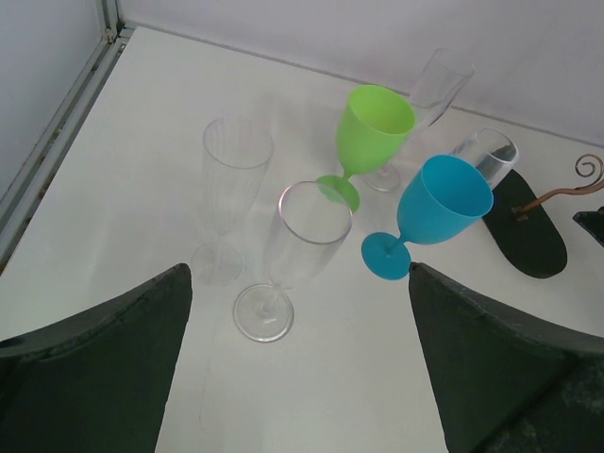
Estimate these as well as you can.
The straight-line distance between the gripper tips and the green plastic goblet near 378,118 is 35.7 centimetres.
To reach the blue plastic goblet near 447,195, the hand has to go right.
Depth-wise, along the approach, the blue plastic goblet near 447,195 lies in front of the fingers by 21.9 centimetres.
